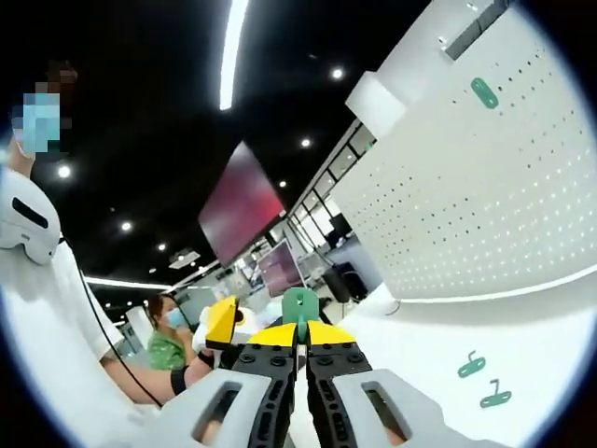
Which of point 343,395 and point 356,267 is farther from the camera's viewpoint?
point 356,267

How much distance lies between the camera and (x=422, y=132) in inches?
9.29

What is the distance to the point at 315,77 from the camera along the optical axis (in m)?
2.211

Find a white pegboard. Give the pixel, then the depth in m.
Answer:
(466, 205), 0.228 m

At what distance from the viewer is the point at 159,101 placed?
4.265ft

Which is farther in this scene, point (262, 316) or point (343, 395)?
point (262, 316)

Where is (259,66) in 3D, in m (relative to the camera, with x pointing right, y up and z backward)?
(-0.501, 1.958, -1.698)

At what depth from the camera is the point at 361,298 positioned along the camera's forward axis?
8.070 feet

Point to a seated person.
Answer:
(166, 345)

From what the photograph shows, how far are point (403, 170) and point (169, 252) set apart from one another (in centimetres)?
528.4

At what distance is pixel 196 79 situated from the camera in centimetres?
135.6

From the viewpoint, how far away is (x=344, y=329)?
548 millimetres

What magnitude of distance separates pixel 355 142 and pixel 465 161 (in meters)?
3.900

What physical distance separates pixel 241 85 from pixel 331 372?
265.2 centimetres

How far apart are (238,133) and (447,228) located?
2918mm

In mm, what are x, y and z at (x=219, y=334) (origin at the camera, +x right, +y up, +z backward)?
(-64, -81, -129)

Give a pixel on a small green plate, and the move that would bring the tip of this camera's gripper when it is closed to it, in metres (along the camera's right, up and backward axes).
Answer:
[300,303], offset (-0.012, 0.005, -0.001)

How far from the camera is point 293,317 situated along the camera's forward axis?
0.406ft

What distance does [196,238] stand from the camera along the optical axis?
444.2 centimetres

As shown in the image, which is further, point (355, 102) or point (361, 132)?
point (361, 132)
